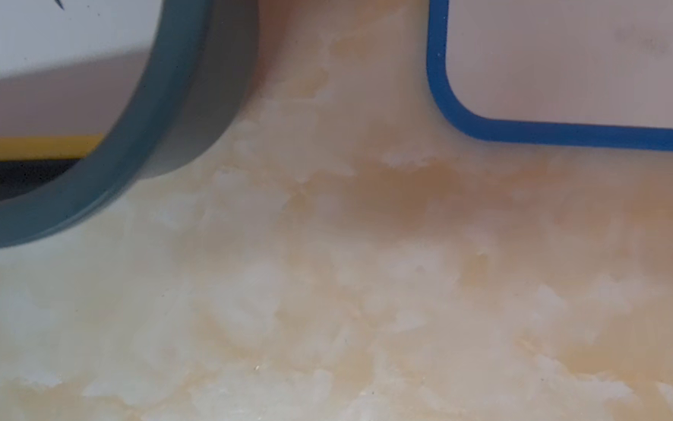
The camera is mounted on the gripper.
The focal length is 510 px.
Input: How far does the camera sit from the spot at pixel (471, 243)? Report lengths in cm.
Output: 15.8 centimeters
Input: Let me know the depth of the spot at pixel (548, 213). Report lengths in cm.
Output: 15.4 centimeters
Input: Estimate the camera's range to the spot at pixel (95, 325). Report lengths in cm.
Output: 18.3 centimeters
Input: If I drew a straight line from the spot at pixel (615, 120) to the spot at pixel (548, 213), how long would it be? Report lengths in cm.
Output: 3.1 centimeters
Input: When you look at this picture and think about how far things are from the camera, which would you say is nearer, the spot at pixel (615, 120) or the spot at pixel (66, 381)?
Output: the spot at pixel (615, 120)
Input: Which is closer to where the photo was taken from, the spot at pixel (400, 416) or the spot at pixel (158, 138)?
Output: the spot at pixel (158, 138)
